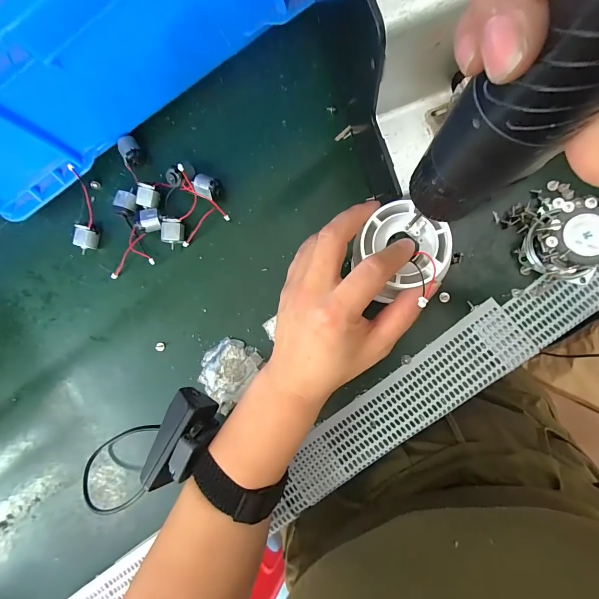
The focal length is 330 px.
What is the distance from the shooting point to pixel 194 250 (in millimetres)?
312

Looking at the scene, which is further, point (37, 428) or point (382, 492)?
point (37, 428)

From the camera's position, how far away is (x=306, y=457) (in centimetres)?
28.7

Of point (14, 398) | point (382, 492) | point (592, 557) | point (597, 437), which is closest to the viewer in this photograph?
point (592, 557)

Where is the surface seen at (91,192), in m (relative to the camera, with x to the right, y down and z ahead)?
(-0.199, -0.102, 0.315)

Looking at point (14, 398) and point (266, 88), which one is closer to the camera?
point (266, 88)

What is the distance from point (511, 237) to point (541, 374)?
2.355 feet

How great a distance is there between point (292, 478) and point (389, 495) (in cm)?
8.7

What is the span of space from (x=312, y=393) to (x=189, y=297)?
0.530ft

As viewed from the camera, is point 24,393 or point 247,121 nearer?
point 247,121

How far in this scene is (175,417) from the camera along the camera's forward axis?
247 mm

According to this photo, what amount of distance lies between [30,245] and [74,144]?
0.117m

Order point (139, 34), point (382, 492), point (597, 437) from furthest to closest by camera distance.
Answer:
point (597, 437)
point (382, 492)
point (139, 34)

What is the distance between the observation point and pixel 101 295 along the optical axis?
12.70 inches

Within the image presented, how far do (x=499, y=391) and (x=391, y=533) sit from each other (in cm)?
25.7

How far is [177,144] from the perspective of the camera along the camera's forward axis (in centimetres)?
31.1

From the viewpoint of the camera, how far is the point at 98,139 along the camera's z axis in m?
0.292

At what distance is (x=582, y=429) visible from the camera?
29.69 inches

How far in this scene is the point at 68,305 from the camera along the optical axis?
12.99 inches

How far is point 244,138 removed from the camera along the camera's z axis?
30.9 cm

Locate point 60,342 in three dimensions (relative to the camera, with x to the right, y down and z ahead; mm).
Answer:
(-243, 44, 335)

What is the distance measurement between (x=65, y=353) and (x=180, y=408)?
0.179 metres

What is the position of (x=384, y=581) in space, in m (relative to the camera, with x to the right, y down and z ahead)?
(0.042, 0.140, 0.164)
